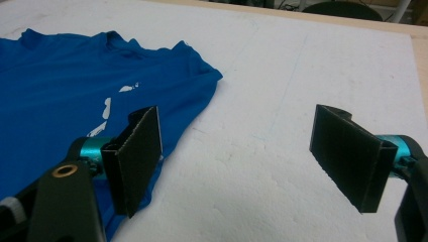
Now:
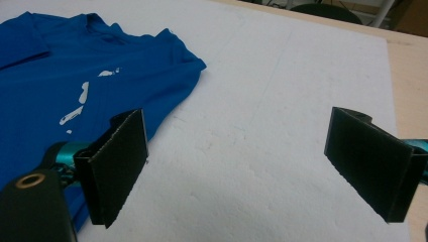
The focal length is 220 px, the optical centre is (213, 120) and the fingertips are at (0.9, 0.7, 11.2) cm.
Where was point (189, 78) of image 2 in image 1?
[206, 89]
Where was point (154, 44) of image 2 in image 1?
[171, 57]
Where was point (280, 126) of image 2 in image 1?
[300, 134]
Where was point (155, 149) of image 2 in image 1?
[177, 162]
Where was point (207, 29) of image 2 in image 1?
[221, 38]
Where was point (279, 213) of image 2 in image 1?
[305, 225]
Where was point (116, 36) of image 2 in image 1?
[134, 52]
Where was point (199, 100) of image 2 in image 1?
[217, 110]
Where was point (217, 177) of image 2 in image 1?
[239, 189]
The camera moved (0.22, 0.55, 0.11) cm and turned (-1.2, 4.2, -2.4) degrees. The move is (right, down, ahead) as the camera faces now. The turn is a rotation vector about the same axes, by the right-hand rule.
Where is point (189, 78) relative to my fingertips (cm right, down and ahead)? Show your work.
Same point in image 1: (206, 89)
Lens distortion: small
Without the rotation = (206, 89) rotated by (1.2, -4.2, 2.4) degrees = (191, 84)
Parallax in y = 84 − 78 = 6 px, too small to triangulate
Depth by eye ≈ 22.5 cm
Right of the camera = (x − centre x) × depth / focal length = (189 − 213) × 22.5 / 220 = -2.5 cm
Down from the camera = (y − centre y) × depth / focal length = (78 − 120) × 22.5 / 220 = -4.3 cm
From the fingertips = (right, down, depth) − fingertips = (-2.5, -4.3, 22.5) − (0.9, 0.7, 11.2) = (-3.4, -5.0, 11.3) cm
Is that point where the fingertips would close? no
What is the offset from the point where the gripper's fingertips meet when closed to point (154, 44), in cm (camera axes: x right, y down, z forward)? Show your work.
Same point in image 1: (171, 57)
Lens distortion: small
Without the rotation = (171, 57) rotated by (1.2, -4.2, 2.4) degrees = (157, 49)
Parallax in y = 49 − 44 = 5 px, too small to triangulate
Depth by eye ≈ 27.0 cm
Right of the camera = (x − centre x) × depth / focal length = (154 − 213) × 27.0 / 220 = -7.2 cm
Down from the camera = (y − centre y) × depth / focal length = (44 − 120) × 27.0 / 220 = -9.3 cm
From the fingertips = (right, down, depth) − fingertips = (-7.2, -9.3, 27.0) − (0.9, 0.7, 11.2) = (-8.1, -10.0, 15.8) cm
Is that point where the fingertips would close? no
